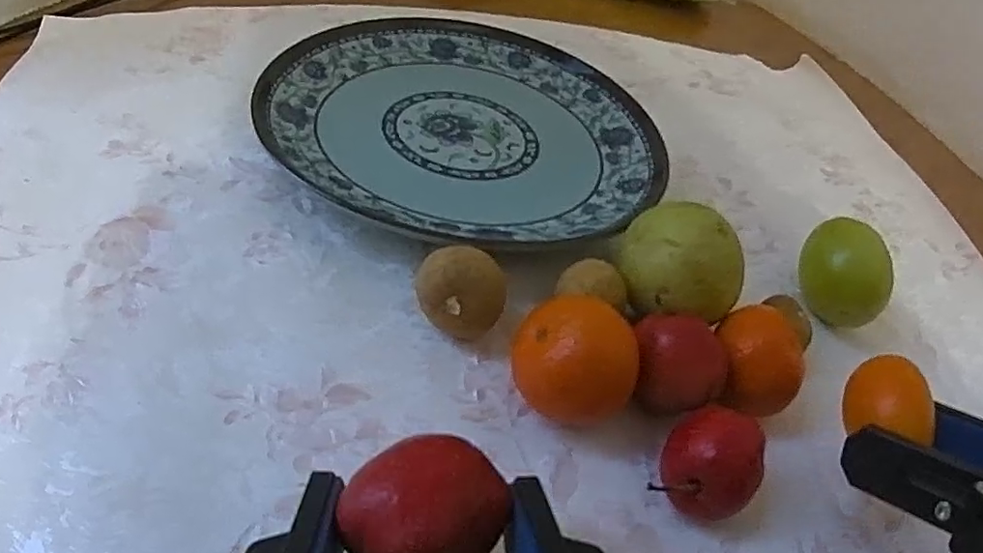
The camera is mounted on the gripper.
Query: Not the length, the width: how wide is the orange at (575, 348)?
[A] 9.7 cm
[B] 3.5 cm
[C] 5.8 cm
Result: B
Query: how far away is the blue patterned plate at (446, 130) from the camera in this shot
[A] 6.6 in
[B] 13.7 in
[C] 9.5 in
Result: C
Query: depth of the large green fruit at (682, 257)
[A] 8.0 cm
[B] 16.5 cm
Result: B
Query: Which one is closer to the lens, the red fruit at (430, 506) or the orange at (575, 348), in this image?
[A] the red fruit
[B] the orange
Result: A
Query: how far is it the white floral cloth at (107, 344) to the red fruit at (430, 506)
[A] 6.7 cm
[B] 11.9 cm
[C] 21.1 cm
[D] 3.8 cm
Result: B
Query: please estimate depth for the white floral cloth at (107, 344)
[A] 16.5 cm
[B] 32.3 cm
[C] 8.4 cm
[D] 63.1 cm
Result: A
